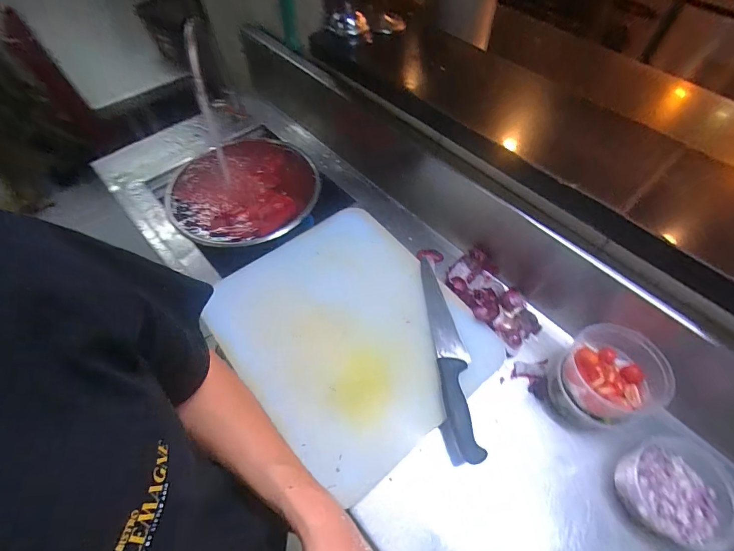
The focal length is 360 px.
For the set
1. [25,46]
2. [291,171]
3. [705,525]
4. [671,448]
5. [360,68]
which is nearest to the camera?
[705,525]

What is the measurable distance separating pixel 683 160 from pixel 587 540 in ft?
1.65

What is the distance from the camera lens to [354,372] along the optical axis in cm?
53.2

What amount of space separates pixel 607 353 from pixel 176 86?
4.359 feet

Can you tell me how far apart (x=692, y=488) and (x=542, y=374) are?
0.20m

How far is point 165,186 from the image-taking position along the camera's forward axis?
0.75m

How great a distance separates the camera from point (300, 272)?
0.62 m

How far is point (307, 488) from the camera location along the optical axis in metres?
0.34

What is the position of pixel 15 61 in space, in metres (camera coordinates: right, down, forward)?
(-1.730, -1.052, 1.792)

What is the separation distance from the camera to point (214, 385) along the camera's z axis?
355 mm

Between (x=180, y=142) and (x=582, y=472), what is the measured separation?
38.42 inches

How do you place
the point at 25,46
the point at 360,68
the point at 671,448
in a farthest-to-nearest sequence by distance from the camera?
1. the point at 25,46
2. the point at 360,68
3. the point at 671,448

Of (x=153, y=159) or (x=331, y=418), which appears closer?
(x=331, y=418)

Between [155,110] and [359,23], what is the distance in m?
1.00

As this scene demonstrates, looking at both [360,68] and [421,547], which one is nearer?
[421,547]

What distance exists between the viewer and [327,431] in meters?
0.49

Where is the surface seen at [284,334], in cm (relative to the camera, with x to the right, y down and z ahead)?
(-12.7, 9.1, 56.3)

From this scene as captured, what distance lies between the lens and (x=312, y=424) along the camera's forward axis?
1.619 feet

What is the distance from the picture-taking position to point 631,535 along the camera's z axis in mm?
448

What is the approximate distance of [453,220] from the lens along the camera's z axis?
0.84 meters

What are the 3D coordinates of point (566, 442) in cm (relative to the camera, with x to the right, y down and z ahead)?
(27.8, 23.3, 50.8)

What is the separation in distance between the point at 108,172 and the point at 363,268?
1.910 feet

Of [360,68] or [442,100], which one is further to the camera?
[442,100]
